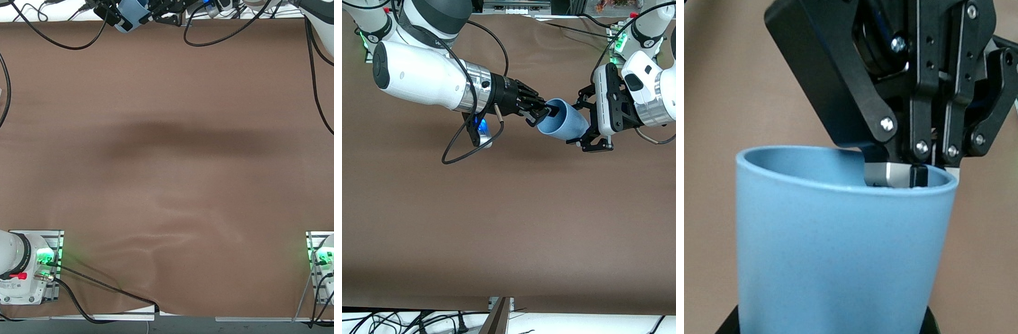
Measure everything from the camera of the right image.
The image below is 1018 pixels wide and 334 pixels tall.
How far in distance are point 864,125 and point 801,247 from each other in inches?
2.18

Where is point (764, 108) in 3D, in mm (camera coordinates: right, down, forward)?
(-188, -127, 770)

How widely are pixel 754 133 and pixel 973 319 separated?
54.4 cm

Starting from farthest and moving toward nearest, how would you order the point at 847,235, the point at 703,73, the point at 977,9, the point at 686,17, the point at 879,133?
the point at 686,17
the point at 703,73
the point at 977,9
the point at 879,133
the point at 847,235

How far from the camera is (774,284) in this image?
4.02 inches

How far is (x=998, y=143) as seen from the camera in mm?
841

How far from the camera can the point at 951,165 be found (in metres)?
0.145

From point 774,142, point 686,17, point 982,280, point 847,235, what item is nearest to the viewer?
point 847,235

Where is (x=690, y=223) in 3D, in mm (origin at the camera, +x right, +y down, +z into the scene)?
(-273, 97, 590)

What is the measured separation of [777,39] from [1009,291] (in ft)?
2.103

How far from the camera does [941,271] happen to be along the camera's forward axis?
2.034 feet

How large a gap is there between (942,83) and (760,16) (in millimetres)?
938

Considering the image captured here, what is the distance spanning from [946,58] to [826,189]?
8.9 cm

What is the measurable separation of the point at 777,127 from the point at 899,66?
633 mm

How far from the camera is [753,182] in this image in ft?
0.321

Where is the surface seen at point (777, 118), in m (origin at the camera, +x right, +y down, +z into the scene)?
(-0.159, -0.104, 0.761)

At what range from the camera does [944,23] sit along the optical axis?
14.8cm

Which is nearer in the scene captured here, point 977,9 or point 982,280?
point 977,9

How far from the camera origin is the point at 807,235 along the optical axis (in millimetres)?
95

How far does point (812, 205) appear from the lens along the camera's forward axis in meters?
0.092

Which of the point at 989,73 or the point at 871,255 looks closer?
the point at 871,255

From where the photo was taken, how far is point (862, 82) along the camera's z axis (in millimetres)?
130

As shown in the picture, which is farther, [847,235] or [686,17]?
[686,17]
